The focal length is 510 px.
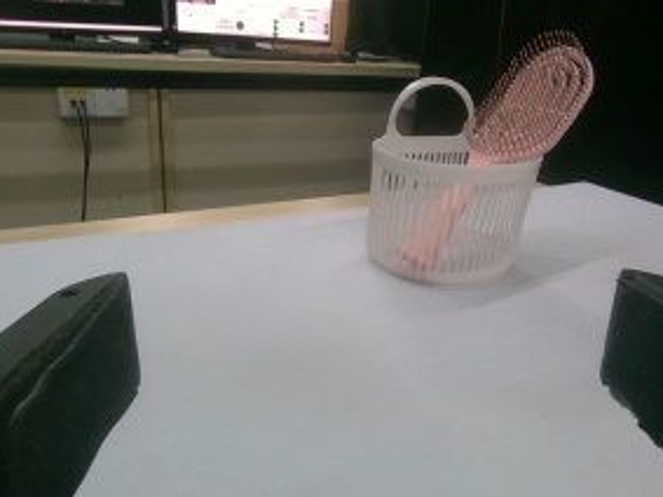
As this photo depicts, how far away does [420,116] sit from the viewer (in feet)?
4.957

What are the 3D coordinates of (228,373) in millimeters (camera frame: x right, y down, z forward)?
(-55, 67, 269)

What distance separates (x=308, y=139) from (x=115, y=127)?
60.1 centimetres

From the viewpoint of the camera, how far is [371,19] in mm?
2152

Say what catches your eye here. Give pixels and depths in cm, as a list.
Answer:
- basket [453, 209]: 35.5 cm
- brush [528, 97]: 40.3 cm

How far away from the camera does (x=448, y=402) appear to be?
0.861 ft

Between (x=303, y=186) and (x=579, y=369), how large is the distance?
1503mm

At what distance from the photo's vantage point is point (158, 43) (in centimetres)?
166.1

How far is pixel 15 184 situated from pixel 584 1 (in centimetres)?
147.5

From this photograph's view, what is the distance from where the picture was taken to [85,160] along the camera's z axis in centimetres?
136.5

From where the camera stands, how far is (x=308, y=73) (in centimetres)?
151.1

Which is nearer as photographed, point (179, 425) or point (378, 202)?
point (179, 425)

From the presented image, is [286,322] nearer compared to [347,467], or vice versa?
[347,467]

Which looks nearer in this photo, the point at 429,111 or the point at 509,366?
the point at 509,366

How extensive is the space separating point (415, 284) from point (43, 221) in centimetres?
131.6

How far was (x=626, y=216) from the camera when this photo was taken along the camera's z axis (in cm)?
57.7

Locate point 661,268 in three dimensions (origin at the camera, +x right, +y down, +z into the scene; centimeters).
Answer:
(29.1, 1.8, 45.2)

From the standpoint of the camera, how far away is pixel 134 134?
1.407 metres
